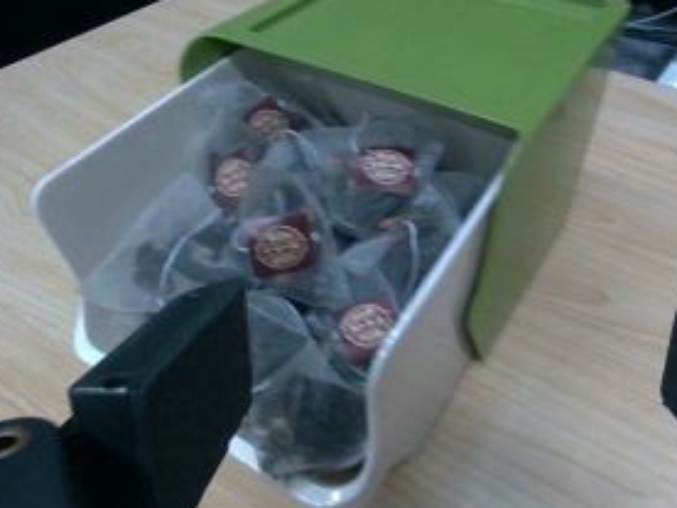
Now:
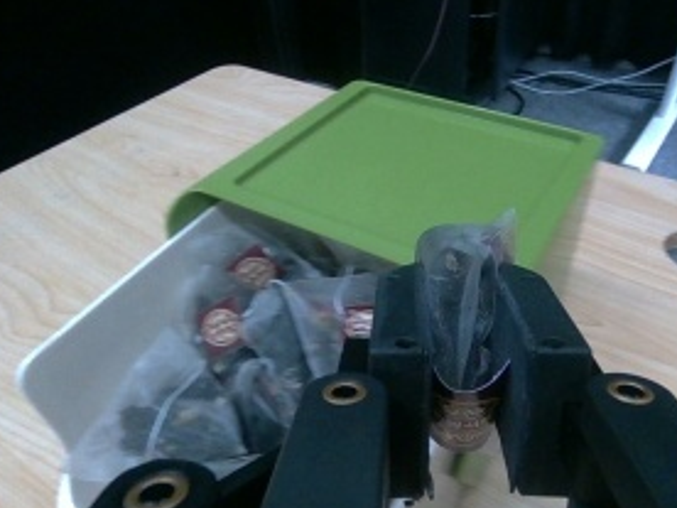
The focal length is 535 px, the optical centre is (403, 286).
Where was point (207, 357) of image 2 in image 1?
[221, 206]
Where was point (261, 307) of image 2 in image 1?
[275, 156]
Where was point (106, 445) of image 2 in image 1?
[120, 276]
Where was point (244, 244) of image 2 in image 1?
[257, 96]
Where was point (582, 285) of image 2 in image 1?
[594, 185]
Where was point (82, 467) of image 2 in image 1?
[96, 294]
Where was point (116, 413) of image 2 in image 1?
[130, 248]
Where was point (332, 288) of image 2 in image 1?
[347, 134]
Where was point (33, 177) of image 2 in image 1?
[36, 73]
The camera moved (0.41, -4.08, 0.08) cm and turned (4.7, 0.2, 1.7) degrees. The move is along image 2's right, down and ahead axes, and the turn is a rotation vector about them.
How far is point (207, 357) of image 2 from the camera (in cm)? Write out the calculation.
In image 1: (221, 206)
Lens distortion: small
With the camera's turn undone = (221, 206) rotated by (-4.7, -0.2, -1.7) degrees = (219, 256)
Disparity in y = 256 - 357 = -101 px
Pixels from centre = 256 - 286 = -30 px
Depth = (focal length · move down - pixels from centre · move ahead) / disparity = (535 · (-4.08) - (-30) · 0.08) / (-101) = (-2182.8 - (-2.4)) / (-101) = -2180.4 / (-101) = 21.6 cm
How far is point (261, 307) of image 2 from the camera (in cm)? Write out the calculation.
In image 1: (275, 156)
Lens distortion: small
With the camera's turn undone = (275, 156) rotated by (-4.7, -0.2, -1.7) degrees = (272, 205)
Disparity in y = 205 - 307 = -102 px
Pixels from centre = 205 - 286 = -81 px
Depth = (focal length · move down - pixels from centre · move ahead) / disparity = (535 · (-4.08) - (-81) · 0.08) / (-102) = (-2182.8 - (-6.48)) / (-102) = -2176.32 / (-102) = 21.3 cm
